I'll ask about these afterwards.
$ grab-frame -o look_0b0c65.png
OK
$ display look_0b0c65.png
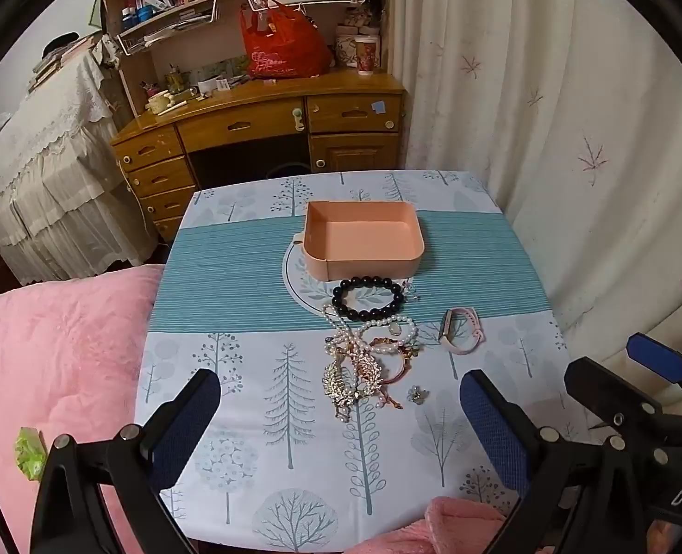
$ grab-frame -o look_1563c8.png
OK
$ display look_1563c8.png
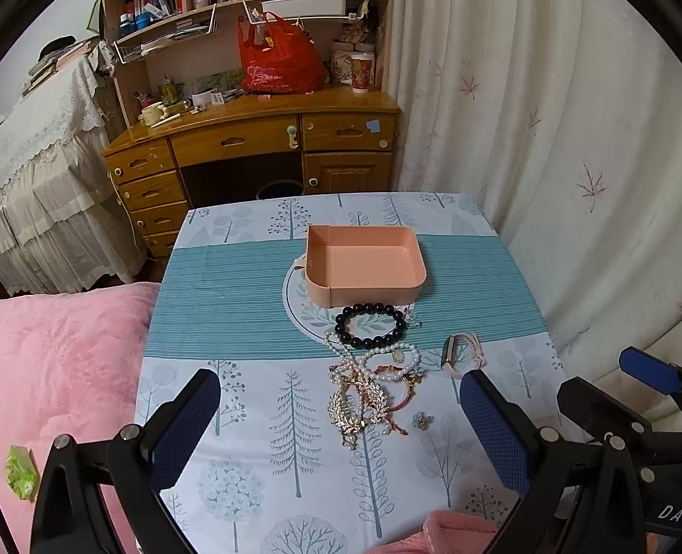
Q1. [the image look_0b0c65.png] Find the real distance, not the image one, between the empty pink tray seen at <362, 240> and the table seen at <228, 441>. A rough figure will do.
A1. 36 cm

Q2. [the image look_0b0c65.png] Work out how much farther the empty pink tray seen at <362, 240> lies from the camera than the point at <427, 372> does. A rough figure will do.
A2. 13 cm

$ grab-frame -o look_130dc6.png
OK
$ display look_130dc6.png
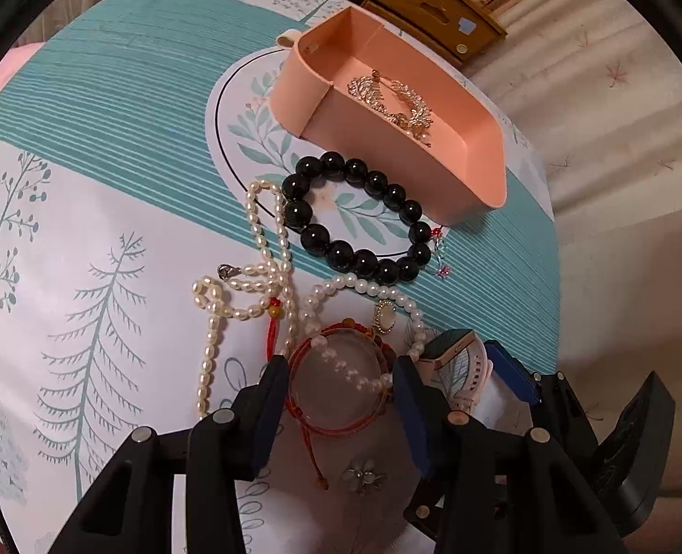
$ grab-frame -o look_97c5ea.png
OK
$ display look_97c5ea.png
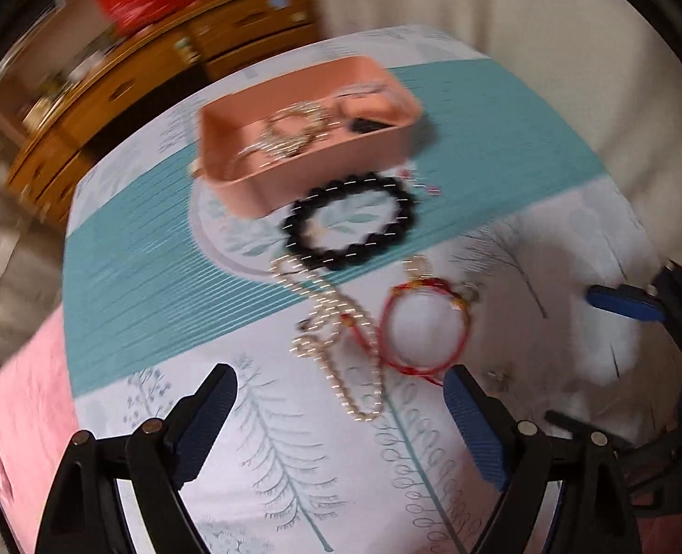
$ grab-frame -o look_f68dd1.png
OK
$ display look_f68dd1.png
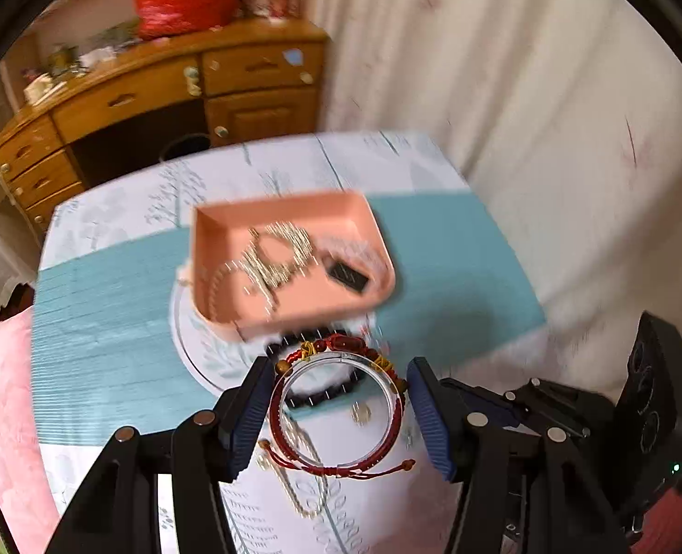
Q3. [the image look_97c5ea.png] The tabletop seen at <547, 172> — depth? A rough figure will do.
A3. 21 cm

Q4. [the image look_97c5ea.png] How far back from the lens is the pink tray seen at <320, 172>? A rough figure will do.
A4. 21 cm

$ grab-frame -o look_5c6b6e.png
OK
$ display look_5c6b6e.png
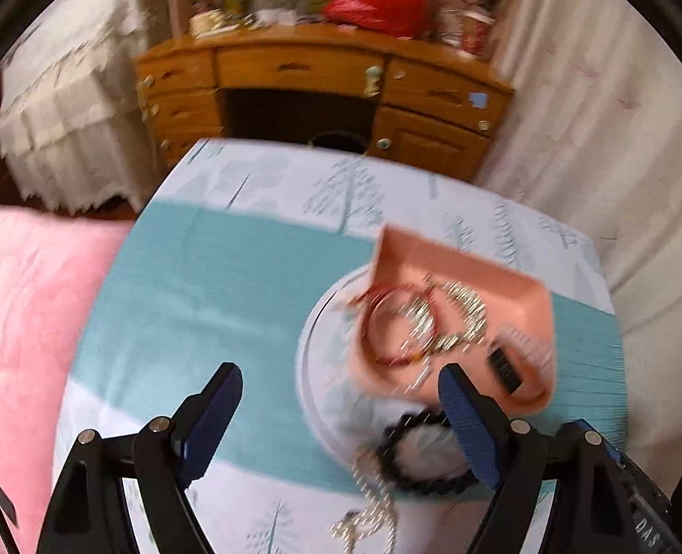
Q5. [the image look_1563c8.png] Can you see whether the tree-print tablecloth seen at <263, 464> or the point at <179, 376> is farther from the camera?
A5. The point at <179, 376>

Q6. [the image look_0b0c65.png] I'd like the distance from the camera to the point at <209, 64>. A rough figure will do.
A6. 103 cm

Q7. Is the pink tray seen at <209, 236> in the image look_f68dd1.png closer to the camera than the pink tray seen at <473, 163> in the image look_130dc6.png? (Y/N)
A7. N

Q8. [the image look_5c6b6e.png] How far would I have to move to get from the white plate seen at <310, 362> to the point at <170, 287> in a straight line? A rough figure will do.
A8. 15 cm

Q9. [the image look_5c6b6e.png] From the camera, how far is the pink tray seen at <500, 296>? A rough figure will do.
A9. 26 cm

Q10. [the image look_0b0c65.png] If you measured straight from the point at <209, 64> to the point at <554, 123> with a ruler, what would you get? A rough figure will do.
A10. 149 cm

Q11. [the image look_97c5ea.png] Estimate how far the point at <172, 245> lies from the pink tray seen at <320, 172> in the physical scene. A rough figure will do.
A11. 15 cm

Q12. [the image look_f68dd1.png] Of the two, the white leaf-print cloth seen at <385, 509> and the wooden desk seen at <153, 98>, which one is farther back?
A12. The wooden desk

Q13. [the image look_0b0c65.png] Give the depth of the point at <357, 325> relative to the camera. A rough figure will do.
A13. 38 cm

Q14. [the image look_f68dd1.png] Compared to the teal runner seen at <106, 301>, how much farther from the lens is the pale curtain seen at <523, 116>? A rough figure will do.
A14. 6 cm

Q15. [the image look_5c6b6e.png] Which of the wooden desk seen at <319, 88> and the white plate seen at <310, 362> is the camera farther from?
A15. The wooden desk

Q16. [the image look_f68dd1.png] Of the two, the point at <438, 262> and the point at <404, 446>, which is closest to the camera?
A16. The point at <404, 446>

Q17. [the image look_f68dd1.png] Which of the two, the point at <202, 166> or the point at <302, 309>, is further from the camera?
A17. The point at <202, 166>

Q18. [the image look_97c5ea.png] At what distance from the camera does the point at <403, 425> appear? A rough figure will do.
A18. 16 cm

